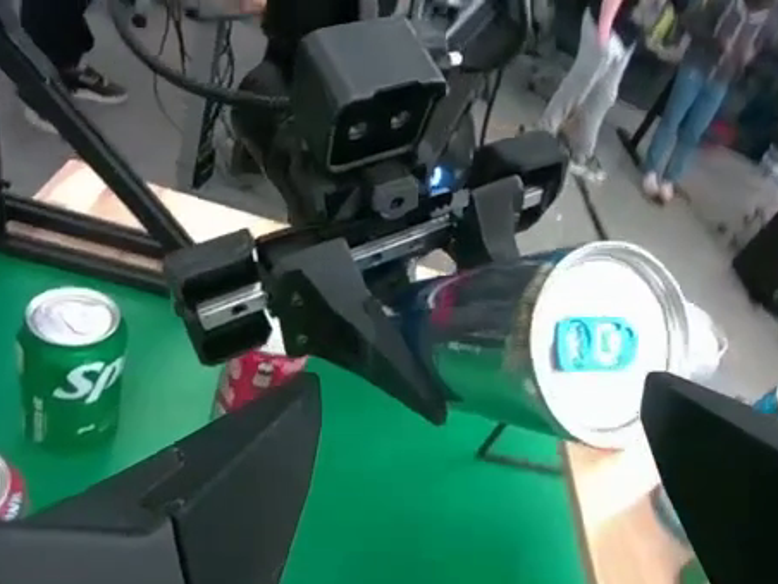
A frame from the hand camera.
(1) If I put my fingers on the left side of the silver can near 501,319, from the camera's view, are they between the silver can near 501,319 and the green can near 73,336?
Solution: Yes
(2) Drawing a vertical divider line midway between the silver can near 501,319 and the green can near 73,336, which side of it is the green can near 73,336 on, right or left?
Solution: Left
